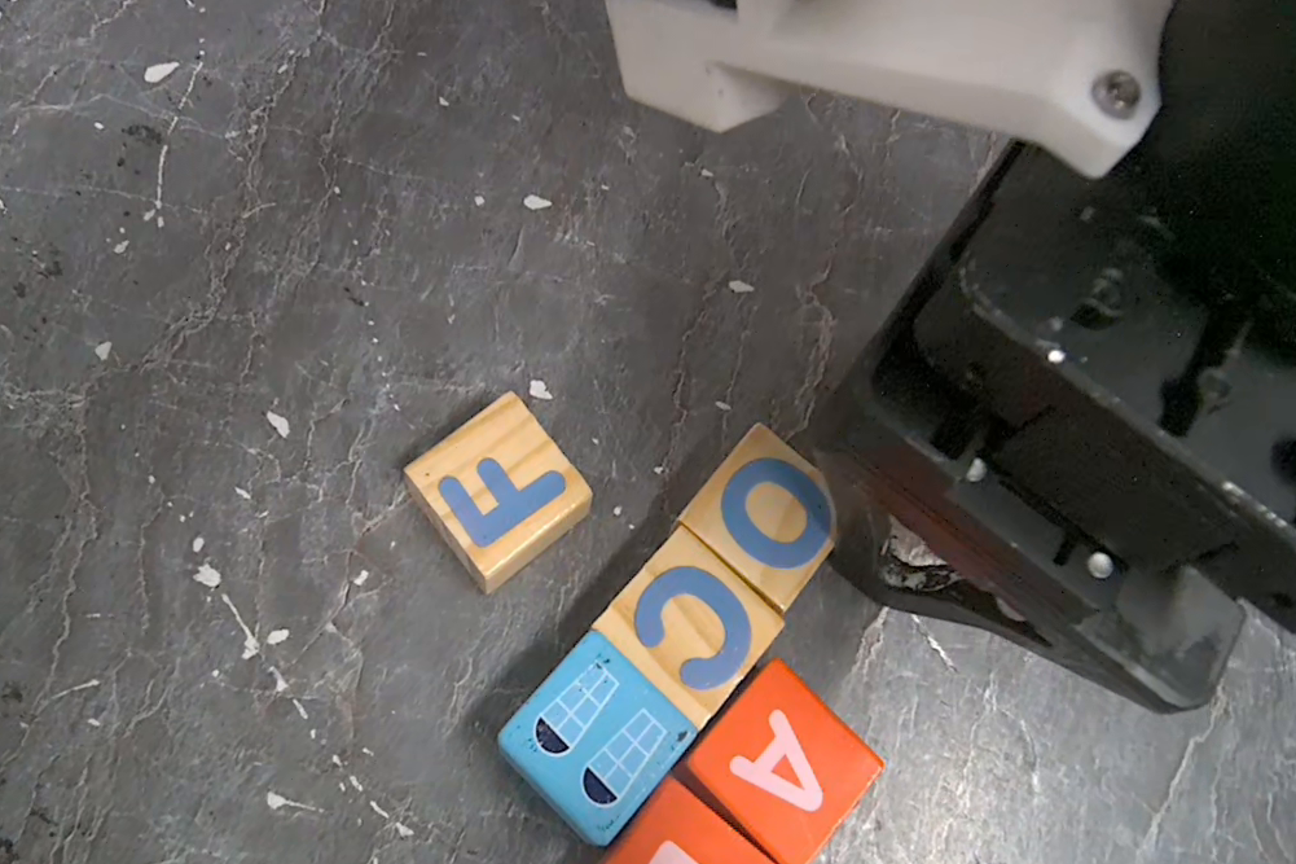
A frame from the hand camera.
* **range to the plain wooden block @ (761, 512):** 19 cm
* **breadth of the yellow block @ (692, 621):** 3 cm
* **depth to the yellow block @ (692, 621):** 18 cm
